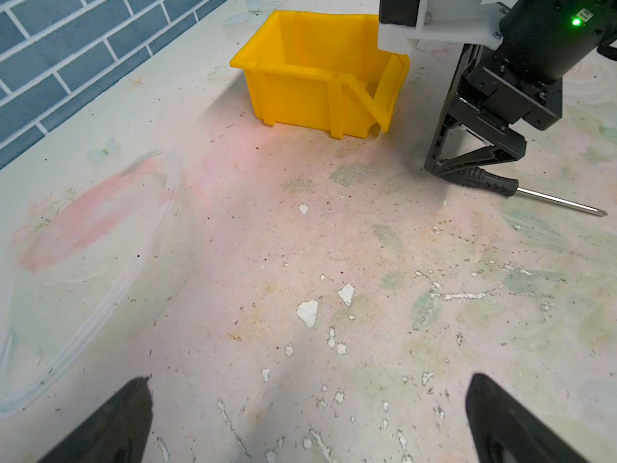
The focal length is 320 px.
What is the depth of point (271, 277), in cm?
28.2
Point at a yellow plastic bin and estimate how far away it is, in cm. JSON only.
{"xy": [322, 78], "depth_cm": 31.1}
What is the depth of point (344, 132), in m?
0.37
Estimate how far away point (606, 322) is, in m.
0.23
